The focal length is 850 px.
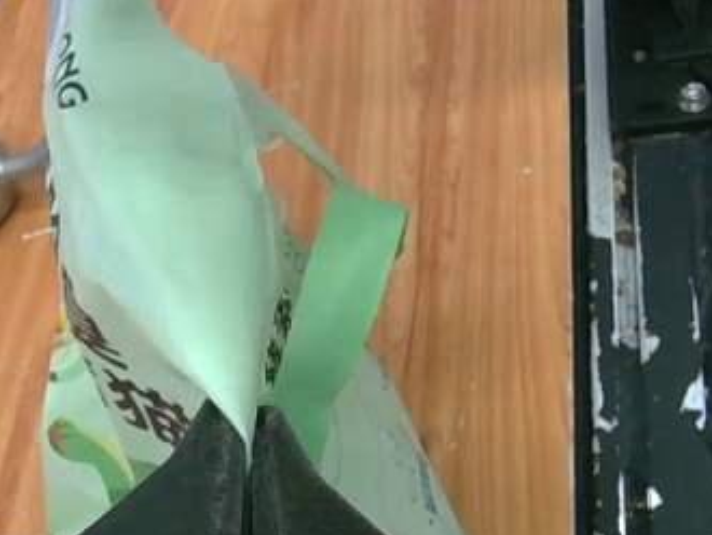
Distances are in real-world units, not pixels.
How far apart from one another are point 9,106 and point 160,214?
0.460 meters

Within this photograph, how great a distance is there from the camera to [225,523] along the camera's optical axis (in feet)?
0.287

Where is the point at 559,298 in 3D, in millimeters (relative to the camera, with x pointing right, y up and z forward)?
(86, -14, 374)

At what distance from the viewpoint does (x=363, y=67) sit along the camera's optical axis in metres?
0.477

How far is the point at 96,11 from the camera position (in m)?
0.167

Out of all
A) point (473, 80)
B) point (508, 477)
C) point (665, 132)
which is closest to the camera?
point (508, 477)

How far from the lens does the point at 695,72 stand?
1.334ft

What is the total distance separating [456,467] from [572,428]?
0.159 feet

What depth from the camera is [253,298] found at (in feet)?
0.465

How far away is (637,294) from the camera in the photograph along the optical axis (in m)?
0.367

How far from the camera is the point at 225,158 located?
15.9cm

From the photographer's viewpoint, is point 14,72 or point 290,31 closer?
point 290,31

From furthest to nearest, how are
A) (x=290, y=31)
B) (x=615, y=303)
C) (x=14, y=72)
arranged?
(x=14, y=72)
(x=290, y=31)
(x=615, y=303)

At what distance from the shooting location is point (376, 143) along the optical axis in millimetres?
446

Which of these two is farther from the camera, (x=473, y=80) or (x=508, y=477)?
(x=473, y=80)

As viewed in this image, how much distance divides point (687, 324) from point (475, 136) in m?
0.138

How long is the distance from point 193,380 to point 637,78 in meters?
0.338

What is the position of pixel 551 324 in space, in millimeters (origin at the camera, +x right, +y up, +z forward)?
(82, -25, 369)

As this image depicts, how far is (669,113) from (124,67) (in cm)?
30.0

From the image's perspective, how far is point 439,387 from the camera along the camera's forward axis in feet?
1.203

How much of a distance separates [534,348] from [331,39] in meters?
0.229

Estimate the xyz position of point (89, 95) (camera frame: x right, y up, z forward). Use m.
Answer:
(-0.051, 0.033, 0.159)

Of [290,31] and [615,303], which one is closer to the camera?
[615,303]
